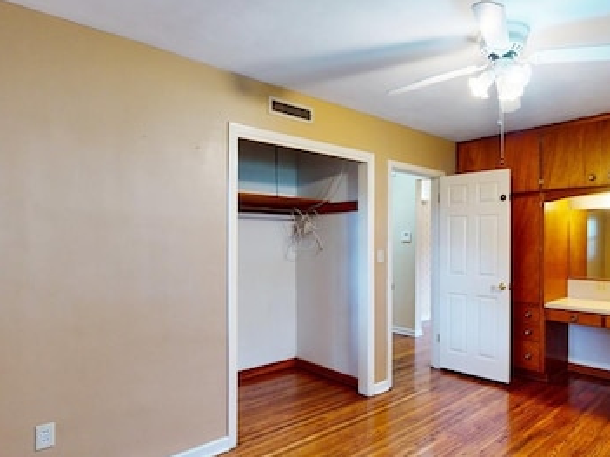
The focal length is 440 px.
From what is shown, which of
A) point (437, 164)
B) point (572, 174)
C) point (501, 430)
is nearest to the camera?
point (501, 430)

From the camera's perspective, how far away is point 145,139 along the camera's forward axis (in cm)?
264

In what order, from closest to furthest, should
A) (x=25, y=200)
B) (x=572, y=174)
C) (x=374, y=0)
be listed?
(x=374, y=0), (x=25, y=200), (x=572, y=174)

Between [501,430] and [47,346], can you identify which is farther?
[501,430]

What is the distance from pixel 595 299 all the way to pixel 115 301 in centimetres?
395

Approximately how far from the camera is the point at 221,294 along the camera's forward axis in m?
2.90

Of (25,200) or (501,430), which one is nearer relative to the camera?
(25,200)

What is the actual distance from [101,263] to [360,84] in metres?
1.89

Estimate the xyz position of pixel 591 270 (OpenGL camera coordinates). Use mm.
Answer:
(2777, -401, -3821)

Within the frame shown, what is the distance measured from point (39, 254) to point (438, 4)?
2185mm

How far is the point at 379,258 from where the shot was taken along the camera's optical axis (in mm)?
3766

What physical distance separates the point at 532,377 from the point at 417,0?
3.45 meters

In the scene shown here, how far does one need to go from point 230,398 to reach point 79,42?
2151mm

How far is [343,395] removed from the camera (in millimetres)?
3752

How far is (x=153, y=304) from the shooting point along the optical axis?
8.71ft

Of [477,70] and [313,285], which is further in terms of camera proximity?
[313,285]

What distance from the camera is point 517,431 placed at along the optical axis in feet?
9.09

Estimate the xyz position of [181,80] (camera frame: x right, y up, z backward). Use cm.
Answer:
(-68, 85, -276)

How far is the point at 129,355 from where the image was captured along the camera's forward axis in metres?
2.58

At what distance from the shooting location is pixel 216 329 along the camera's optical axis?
288 centimetres

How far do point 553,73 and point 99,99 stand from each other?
103 inches

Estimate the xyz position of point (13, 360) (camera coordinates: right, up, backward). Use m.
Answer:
(-1.29, -0.61, -2.28)

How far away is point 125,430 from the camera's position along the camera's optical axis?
2.55 meters
